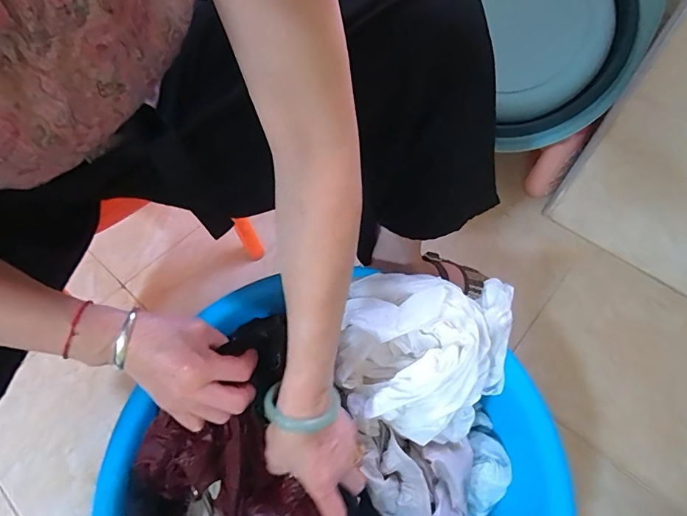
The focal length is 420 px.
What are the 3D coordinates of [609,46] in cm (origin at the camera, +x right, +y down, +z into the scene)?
(41.4, -32.8, 65.5)

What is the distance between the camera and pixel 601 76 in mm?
670

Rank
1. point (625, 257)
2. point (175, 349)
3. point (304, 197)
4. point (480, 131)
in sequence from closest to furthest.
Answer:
1. point (304, 197)
2. point (175, 349)
3. point (480, 131)
4. point (625, 257)

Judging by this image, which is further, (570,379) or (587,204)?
(587,204)

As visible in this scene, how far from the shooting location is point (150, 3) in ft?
0.76

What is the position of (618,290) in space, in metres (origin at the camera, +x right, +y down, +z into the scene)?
(0.496, 0.058, 0.761)

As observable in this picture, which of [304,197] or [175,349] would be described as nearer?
[304,197]

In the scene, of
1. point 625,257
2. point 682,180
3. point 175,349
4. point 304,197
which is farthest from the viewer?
point 625,257

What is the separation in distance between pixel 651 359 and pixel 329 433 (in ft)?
1.97

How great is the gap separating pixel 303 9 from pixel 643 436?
733mm

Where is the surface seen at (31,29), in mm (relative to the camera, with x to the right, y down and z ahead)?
(-143, -105, 193)

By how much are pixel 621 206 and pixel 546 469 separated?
507 mm

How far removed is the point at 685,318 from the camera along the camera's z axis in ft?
2.40

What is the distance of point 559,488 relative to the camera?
1.479ft

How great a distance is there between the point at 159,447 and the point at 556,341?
0.62 meters

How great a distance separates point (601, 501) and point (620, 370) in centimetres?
20.4

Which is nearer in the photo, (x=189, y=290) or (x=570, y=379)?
(x=570, y=379)

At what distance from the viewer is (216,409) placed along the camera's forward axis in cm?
37.2

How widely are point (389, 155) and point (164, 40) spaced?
0.30m

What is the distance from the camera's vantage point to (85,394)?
66.3 centimetres

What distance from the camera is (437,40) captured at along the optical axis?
0.41 metres

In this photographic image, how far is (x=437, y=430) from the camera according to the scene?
471 mm

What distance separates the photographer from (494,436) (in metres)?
0.55
